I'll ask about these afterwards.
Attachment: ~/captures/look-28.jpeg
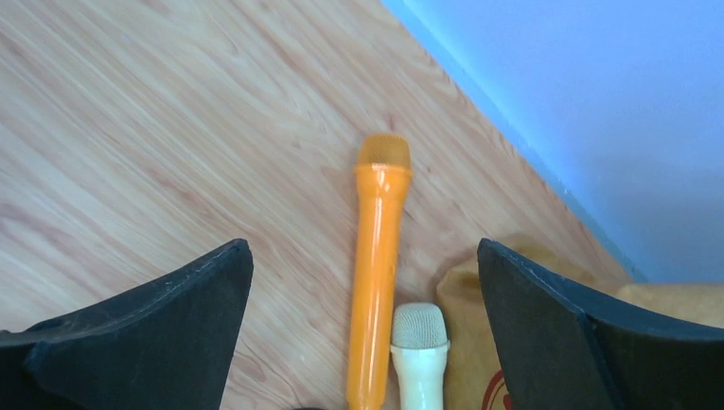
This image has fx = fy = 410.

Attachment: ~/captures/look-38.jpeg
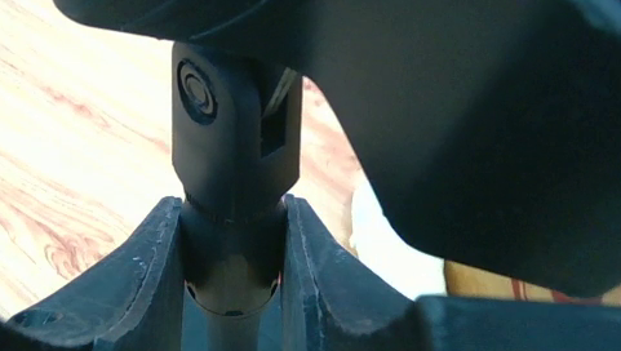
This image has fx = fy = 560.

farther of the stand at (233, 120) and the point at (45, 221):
The point at (45, 221).
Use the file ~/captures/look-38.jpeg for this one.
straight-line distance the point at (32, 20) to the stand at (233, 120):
35.5 cm.
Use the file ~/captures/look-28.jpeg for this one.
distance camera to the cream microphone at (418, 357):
31.2 cm.
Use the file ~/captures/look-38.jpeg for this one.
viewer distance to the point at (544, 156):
6.6 cm.
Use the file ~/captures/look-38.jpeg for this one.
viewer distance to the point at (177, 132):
10.7 cm.
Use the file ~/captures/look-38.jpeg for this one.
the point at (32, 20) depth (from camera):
37.8 cm.
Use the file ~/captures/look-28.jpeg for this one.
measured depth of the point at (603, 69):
33.7 cm.
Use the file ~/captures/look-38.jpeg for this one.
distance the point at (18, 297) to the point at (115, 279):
23.2 cm.
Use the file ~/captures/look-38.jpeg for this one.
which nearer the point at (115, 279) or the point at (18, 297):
The point at (115, 279).
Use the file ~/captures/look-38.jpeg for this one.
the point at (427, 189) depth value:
8.0 cm.
